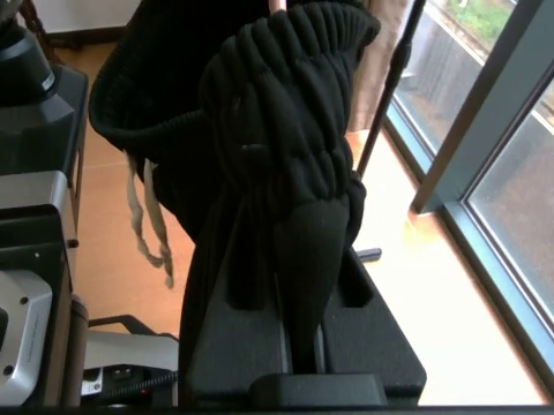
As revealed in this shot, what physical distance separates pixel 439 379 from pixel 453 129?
76.3 centimetres

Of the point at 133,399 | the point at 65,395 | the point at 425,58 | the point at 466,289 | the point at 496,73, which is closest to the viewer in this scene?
the point at 65,395

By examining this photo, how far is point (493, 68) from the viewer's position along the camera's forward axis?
102.7 cm

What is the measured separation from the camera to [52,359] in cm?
31.7

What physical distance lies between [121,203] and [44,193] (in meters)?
1.124

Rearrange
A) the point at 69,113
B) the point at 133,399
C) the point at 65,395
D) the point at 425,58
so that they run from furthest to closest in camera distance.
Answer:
the point at 425,58
the point at 133,399
the point at 69,113
the point at 65,395

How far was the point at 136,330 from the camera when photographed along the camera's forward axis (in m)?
0.934

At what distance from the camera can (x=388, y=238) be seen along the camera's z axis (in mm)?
1421

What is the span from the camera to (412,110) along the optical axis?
1739mm

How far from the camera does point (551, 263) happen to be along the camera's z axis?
1.151m

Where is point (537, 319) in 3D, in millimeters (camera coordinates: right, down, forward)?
(793, 344, 1185)

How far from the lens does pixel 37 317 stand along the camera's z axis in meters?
0.321

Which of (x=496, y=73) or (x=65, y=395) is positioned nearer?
(x=65, y=395)

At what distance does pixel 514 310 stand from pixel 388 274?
38.1 centimetres

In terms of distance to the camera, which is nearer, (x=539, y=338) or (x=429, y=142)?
(x=539, y=338)

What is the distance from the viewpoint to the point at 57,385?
1.074 feet

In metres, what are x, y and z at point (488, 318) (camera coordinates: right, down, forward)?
(0.676, 0.357, 1.234)

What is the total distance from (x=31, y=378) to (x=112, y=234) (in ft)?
3.749

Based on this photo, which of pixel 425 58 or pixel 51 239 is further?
pixel 425 58

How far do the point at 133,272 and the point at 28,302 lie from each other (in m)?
0.992

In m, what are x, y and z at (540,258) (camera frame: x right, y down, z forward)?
(0.803, 0.157, 1.184)

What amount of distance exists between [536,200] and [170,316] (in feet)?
3.883

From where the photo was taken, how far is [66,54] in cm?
202.0
